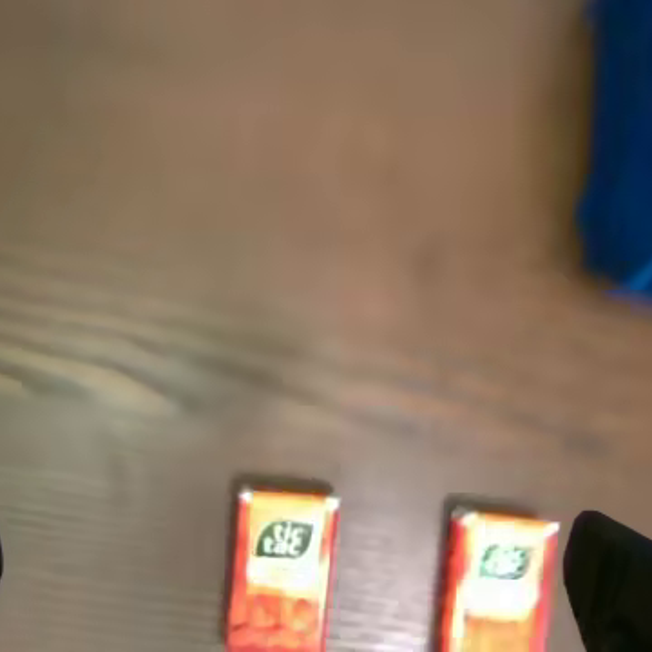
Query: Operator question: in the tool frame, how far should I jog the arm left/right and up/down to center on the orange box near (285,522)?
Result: 1 millimeter to the left / 94 millimeters down
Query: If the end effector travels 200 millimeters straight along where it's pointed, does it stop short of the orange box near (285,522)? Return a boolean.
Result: false
